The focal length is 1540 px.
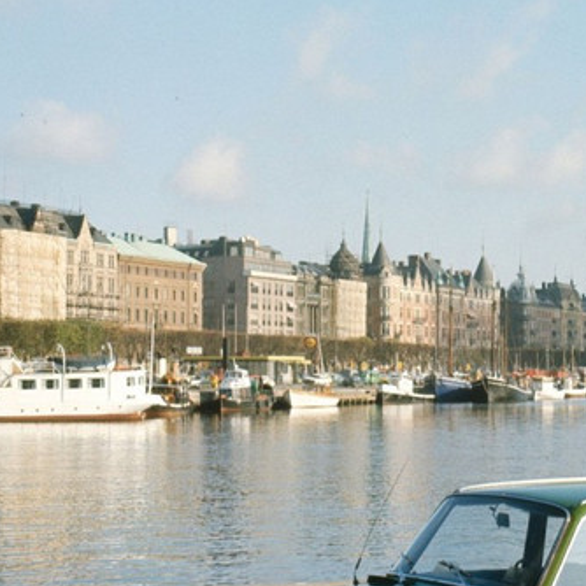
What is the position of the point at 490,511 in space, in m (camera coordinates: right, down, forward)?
(1.09, 1.21, 8.39)

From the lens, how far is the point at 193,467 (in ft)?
187

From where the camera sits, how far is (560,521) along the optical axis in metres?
8.01

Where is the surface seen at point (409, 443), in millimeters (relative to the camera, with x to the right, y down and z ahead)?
(5735, 7396, 75244)

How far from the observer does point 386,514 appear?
1452 inches

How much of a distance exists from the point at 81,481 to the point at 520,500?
41866 mm

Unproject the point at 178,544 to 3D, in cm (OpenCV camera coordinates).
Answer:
(-228, 502, 3073)

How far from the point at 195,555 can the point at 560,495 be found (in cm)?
2119

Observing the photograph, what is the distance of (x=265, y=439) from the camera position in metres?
78.2

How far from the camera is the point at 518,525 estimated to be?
8.18 meters

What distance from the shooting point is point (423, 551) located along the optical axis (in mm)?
8528

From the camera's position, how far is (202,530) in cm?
3363

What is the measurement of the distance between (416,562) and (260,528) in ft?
83.9

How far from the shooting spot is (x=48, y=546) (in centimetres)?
3067

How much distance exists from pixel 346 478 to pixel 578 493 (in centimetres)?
4251

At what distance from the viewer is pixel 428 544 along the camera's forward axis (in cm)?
855
